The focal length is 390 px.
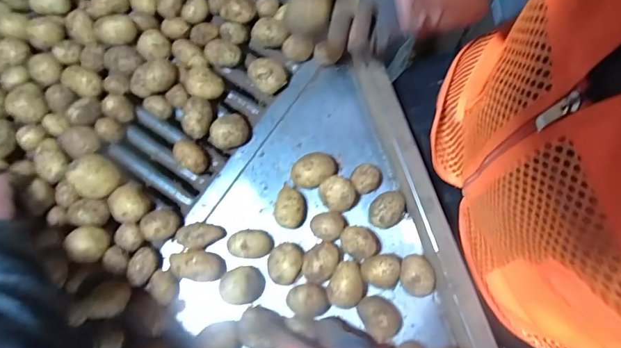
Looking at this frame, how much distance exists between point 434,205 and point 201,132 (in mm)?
315

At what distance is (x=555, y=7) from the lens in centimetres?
21.4

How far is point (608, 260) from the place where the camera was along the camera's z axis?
0.672 ft

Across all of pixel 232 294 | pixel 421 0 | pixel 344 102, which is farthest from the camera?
pixel 344 102

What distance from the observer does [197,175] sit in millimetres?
525

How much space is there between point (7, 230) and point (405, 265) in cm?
42.6

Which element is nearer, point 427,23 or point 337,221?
point 427,23

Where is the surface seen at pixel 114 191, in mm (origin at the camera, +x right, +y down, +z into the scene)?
(-248, 22, 493)

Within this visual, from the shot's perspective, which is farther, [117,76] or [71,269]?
[117,76]

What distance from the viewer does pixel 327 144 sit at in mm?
543

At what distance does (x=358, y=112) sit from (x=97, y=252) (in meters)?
0.377

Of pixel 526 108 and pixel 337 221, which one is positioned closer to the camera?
pixel 526 108

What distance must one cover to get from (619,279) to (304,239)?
1.215 ft

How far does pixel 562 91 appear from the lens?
20.3 centimetres

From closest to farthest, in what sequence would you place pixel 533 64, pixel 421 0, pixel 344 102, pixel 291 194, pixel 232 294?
pixel 533 64 < pixel 421 0 < pixel 232 294 < pixel 291 194 < pixel 344 102

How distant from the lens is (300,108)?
1.821ft

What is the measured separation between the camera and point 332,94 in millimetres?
558

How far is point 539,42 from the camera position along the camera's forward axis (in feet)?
0.759

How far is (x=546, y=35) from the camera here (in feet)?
0.737

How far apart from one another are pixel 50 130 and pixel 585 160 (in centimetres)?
58.6

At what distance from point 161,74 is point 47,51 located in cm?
18.8

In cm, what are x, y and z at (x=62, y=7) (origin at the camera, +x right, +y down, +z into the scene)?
(-34.3, -23.0, 53.8)

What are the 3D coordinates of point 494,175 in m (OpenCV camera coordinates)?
(0.144, 0.001, 0.302)
